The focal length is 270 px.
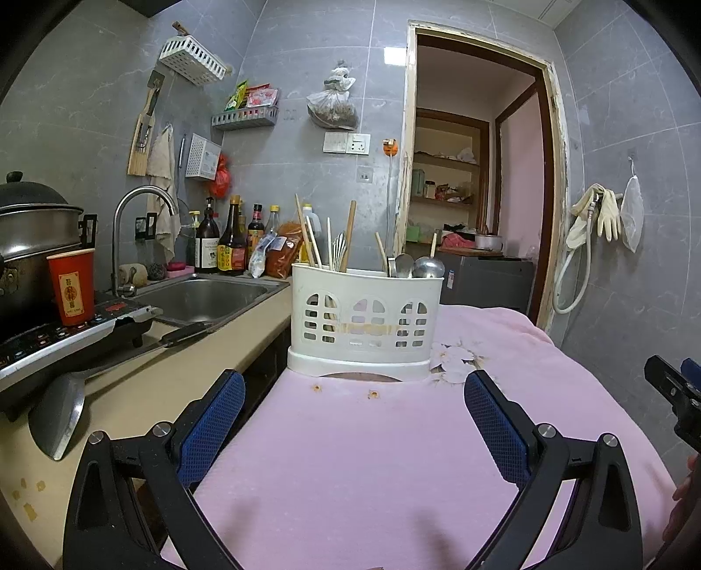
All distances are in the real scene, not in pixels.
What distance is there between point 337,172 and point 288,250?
343 millimetres

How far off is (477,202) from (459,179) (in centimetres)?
26.8

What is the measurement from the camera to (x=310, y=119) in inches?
34.15

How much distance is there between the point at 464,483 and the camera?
0.156m

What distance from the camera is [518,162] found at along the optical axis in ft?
4.766

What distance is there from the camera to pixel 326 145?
2.892ft

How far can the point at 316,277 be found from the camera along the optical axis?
294mm

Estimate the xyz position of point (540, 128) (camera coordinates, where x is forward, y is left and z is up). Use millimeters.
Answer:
(1085, -1138, 1009)

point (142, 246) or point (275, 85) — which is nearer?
point (142, 246)

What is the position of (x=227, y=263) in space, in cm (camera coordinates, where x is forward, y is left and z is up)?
(79.3, 39.9, 10.3)

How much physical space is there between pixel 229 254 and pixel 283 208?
29.1 centimetres

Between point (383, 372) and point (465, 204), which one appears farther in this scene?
point (465, 204)

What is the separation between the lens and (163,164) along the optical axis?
58.2 centimetres

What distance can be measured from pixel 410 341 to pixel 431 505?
0.195 metres

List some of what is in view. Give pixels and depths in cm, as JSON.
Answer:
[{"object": "pink cloth-covered table", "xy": [351, 439], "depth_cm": 21.0}, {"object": "white plastic utensil basket", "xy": [366, 322], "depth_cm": 29.8}]

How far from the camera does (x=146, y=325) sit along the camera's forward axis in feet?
0.923

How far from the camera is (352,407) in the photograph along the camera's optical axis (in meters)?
0.256

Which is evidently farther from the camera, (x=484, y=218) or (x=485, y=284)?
(x=484, y=218)
